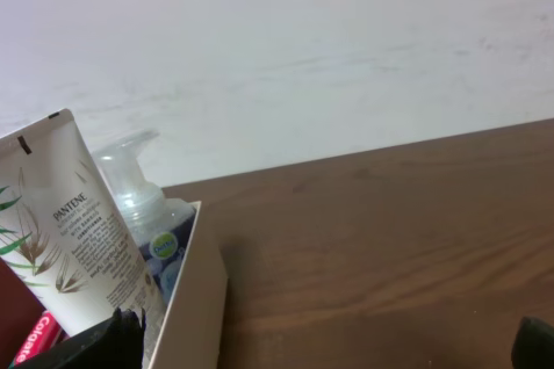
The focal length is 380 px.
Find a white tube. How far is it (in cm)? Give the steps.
Pixel: (69, 221)
Edges: (21, 278), (125, 224)
Apparent size = sqrt((125 - 21)^2 + (278 - 224)^2) = 117 px
Real size ≈ 6.0 cm
Depth = focal length * real size / apparent size = 380 * 6.0 / 117 = 19.5 cm
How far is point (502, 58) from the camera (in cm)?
56.5
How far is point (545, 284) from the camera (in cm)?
31.9
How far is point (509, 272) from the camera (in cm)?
33.9
